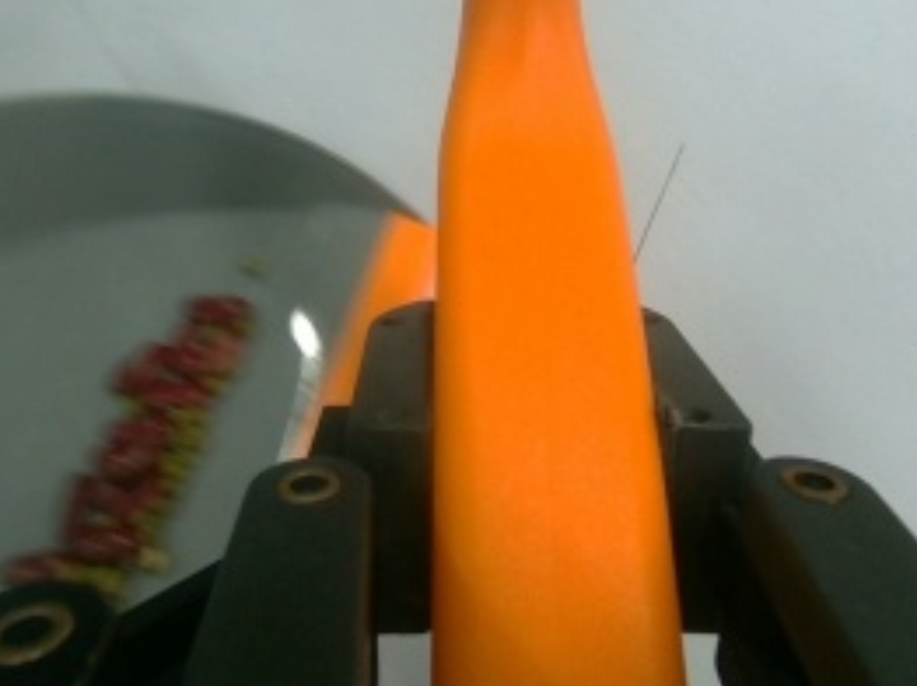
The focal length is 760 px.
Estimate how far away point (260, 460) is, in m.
0.179
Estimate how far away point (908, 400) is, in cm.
18.5
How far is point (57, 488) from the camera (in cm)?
17.7
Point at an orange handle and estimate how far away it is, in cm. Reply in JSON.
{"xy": [558, 666], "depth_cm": 6.6}
